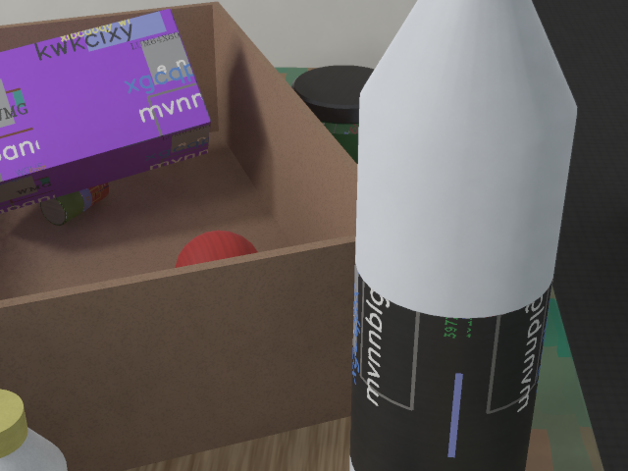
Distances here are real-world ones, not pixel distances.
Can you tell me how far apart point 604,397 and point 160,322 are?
152.5 cm

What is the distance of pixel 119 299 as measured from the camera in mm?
512

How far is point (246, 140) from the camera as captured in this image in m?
0.84

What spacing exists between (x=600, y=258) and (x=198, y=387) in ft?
6.19

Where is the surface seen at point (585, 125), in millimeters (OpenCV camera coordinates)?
(761, -310, 2904)

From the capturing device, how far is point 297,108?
691 millimetres

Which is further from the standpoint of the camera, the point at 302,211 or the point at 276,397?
the point at 302,211

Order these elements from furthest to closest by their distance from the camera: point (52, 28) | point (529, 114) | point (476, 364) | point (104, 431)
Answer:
point (52, 28) → point (104, 431) → point (476, 364) → point (529, 114)

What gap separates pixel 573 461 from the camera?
576mm

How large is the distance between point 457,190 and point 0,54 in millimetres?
448

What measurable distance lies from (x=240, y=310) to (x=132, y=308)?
57 millimetres

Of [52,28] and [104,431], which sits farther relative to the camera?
[52,28]

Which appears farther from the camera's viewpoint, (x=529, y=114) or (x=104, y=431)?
(x=104, y=431)

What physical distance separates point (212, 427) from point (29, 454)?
0.508 ft

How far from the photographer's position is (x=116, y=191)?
832mm

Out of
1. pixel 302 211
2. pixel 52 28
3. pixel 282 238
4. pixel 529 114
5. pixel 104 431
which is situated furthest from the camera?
pixel 52 28

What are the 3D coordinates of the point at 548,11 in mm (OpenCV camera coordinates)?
(842, -807, 3726)

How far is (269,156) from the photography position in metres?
0.78

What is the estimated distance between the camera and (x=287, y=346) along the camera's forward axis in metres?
0.56

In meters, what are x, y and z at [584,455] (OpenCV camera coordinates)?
(0.151, 0.123, 0.580)

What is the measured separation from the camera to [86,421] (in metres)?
0.54

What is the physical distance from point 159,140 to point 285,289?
23.6 centimetres

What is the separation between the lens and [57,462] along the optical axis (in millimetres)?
446
